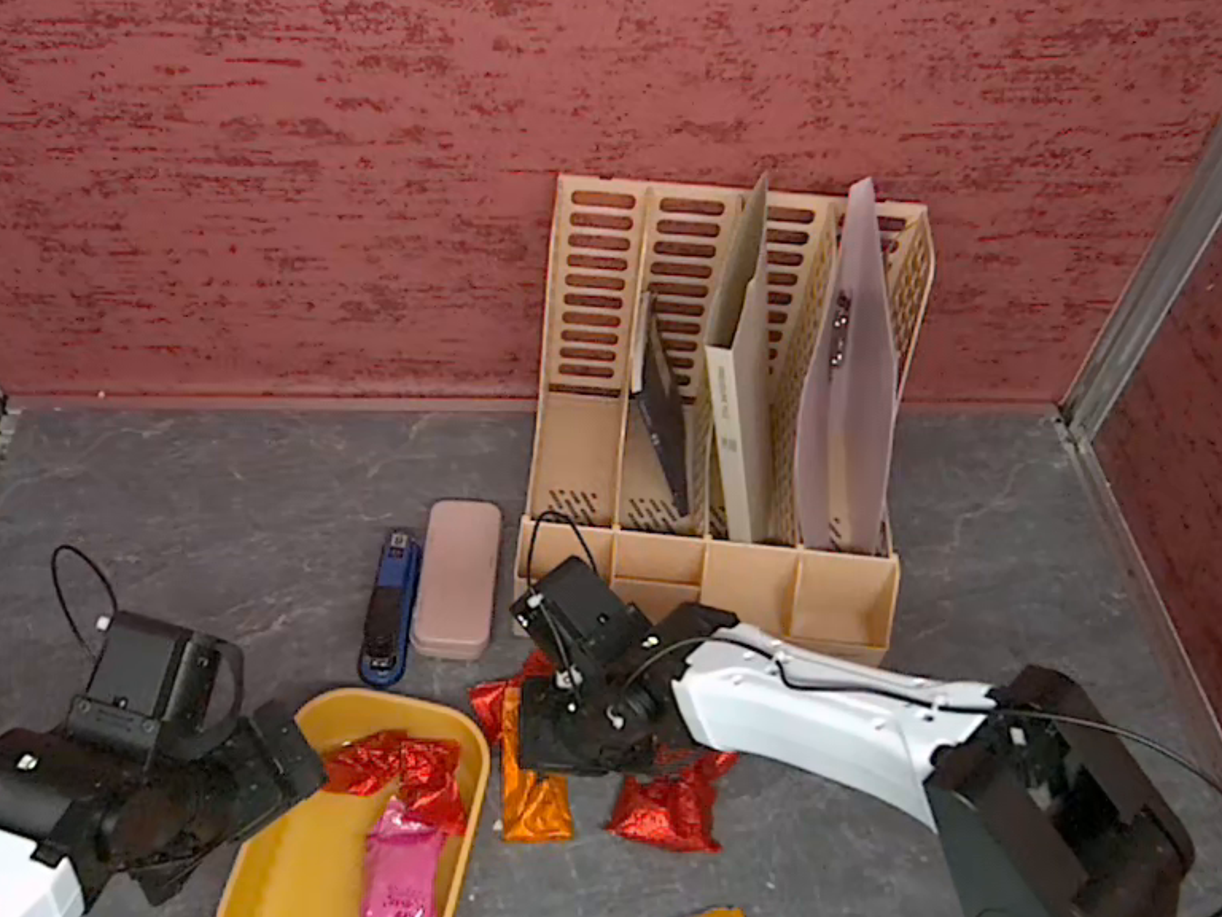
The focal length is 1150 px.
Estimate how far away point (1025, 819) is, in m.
0.502
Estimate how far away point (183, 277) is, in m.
1.151
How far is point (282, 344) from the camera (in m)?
1.213
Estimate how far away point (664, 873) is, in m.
0.917
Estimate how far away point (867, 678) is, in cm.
59.4
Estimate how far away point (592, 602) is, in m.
0.757
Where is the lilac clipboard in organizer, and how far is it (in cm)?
(844, 459), 118.9 cm
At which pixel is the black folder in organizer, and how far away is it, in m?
(659, 408), 1.044 m
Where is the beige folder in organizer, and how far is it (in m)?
(740, 422), 0.918 m
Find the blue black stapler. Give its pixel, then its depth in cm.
(381, 659), 102.0 cm
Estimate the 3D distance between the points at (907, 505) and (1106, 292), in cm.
29.4
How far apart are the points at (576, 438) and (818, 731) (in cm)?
64.9
